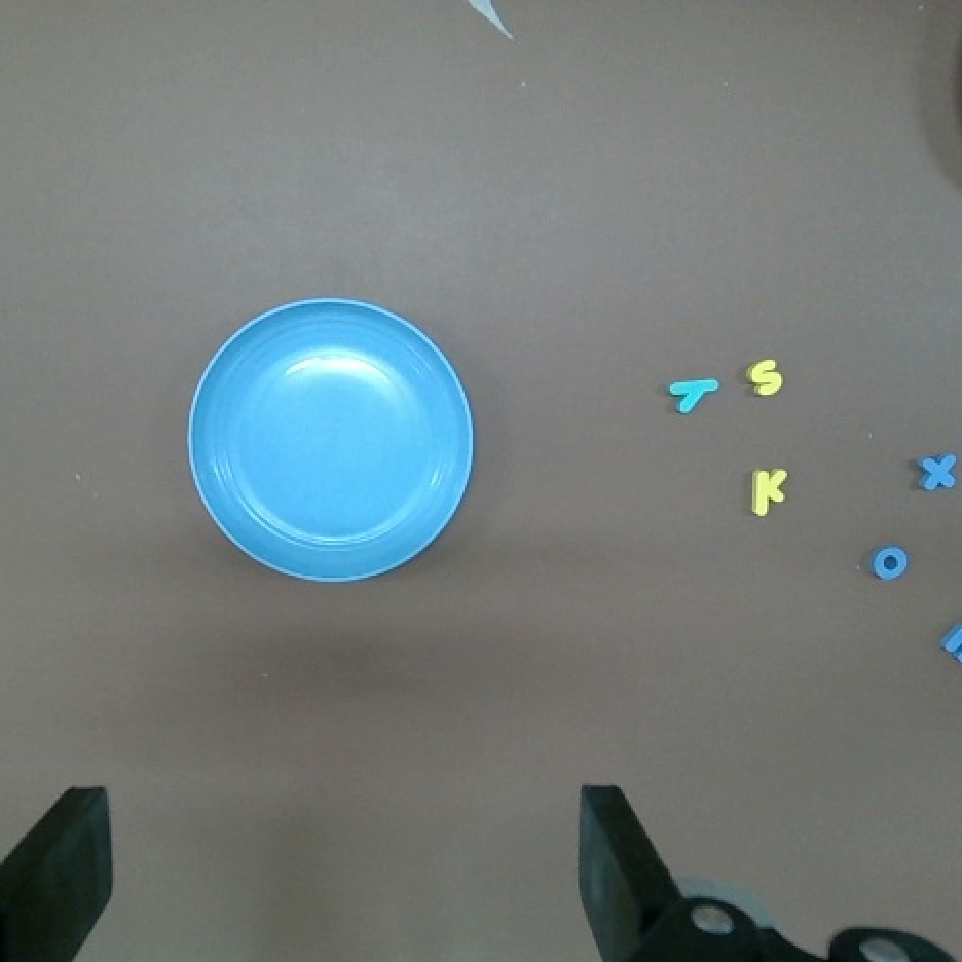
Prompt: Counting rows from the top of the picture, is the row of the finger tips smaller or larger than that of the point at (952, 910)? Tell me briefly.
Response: The row number is smaller for the finger tips.

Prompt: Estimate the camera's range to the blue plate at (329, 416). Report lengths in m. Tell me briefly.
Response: Roughly 0.567 m from the viewpoint.

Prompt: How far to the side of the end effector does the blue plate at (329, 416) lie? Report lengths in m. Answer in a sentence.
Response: That's 0.038 m to the left.

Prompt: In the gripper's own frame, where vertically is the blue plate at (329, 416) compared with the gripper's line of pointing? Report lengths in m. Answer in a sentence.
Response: Offset is 0.088 m up.

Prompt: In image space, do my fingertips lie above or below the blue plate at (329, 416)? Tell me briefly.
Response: The fingertips appear below the blue plate at (329, 416) in the picture.

